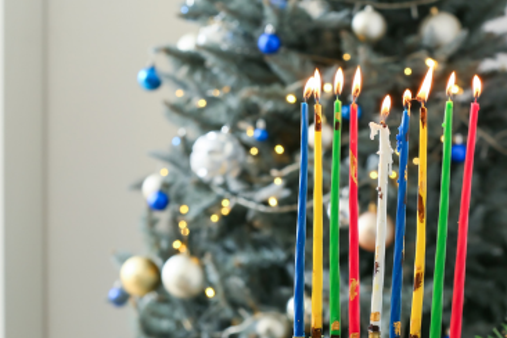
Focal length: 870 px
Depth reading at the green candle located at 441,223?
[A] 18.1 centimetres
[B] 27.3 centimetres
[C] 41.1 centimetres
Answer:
[C]
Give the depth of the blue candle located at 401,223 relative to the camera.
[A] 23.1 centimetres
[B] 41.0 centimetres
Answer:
[B]
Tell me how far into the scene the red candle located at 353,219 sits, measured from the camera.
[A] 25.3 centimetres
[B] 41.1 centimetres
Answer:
[B]
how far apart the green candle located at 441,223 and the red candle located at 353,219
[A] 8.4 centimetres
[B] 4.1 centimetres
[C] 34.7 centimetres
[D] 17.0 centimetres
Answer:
[B]
